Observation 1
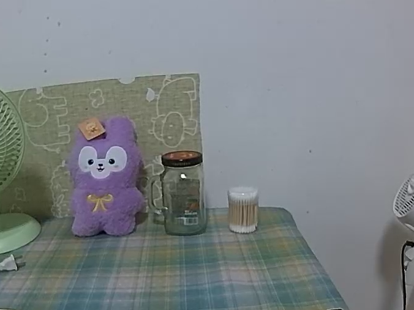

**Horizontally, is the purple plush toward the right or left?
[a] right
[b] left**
[b] left

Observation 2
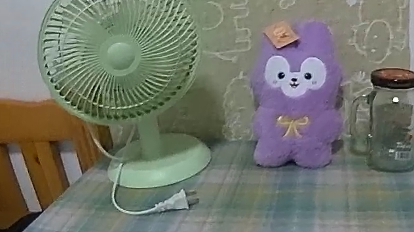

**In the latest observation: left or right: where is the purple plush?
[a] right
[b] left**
[a] right

